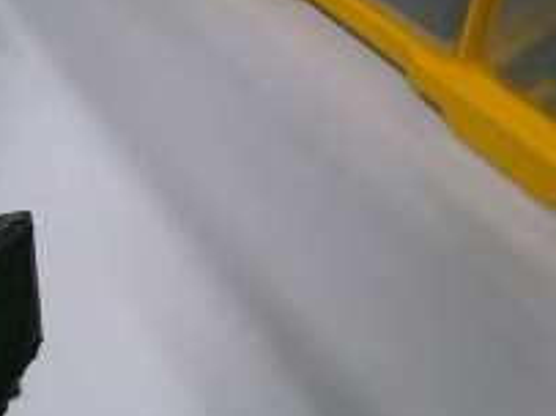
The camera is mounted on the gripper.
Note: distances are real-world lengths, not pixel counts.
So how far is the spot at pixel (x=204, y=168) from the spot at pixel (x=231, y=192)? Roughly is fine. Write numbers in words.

two centimetres

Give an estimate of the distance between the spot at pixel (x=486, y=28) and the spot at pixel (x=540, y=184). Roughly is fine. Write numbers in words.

six centimetres

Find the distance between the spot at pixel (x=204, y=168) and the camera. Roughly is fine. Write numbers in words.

twenty-five centimetres

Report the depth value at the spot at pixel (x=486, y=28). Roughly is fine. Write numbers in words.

twenty-two centimetres

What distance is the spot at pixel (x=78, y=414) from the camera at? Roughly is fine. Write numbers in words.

twenty centimetres

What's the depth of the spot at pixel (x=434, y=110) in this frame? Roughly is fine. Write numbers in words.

twenty-six centimetres

